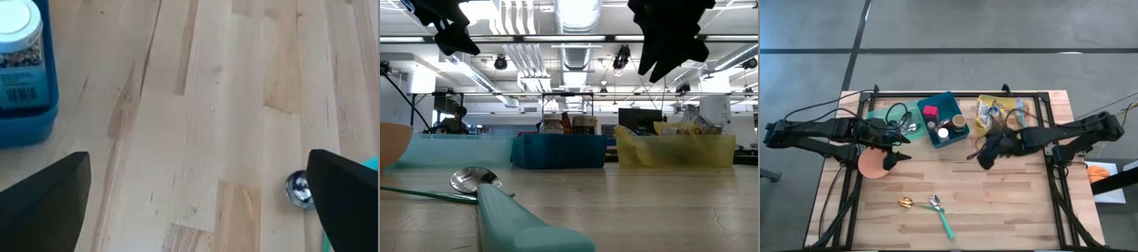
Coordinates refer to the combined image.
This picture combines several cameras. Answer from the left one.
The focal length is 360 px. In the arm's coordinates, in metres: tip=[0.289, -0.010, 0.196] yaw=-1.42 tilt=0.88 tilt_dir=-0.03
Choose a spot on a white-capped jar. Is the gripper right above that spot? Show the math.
White-capped jar: at (9, 51)
Spot straight below the gripper: (124, 250)
Error right in the picture ≈ -0.097 m
Error up in the picture ≈ 0.113 m
Picture right, in the arm's axes = (cos(yaw), sin(yaw)) = (cos(-1.42), sin(-1.42)) = (0.150, -0.989)
Picture up, in the arm's axes = (-sin(yaw), cos(yaw)) = (0.989, 0.150)
Move = error right × picture right + error up × picture up = -0.097 × (0.150, -0.989) + 0.113 × (0.989, 0.150) = (0.097, 0.113) m
New position = tip + move = (0.289, -0.010) + (0.097, 0.113) = (0.386, 0.103) m
Length of the move = √(0.097² + 0.113²) = 0.149 m
Lined up (within 0.02 m)? 0.149 ≥ 0.02, so no
